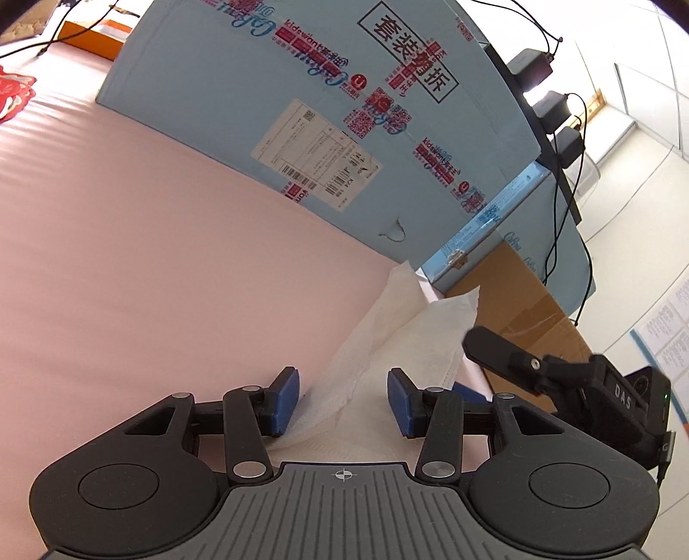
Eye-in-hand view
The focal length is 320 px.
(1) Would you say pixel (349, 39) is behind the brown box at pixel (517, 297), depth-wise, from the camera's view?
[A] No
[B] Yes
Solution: [A]
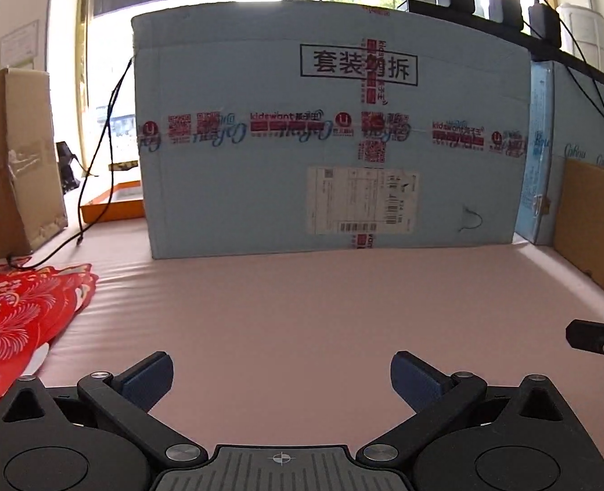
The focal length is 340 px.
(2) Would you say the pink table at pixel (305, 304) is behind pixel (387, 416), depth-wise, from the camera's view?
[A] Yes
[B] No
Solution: [A]
